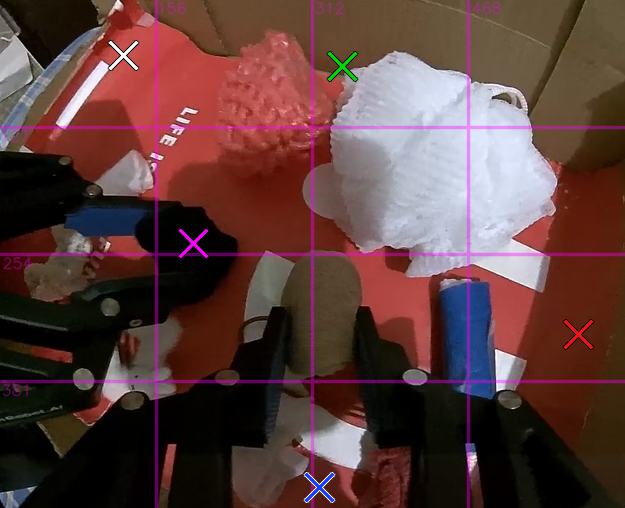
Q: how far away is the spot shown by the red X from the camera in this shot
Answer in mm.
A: 106 millimetres
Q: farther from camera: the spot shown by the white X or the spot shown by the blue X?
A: the spot shown by the white X
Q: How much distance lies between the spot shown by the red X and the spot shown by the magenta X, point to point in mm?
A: 181 millimetres
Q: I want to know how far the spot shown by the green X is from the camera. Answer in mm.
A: 171 millimetres
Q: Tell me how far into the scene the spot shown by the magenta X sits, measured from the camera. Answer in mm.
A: 125 millimetres
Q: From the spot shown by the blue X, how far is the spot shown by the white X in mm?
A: 302 millimetres
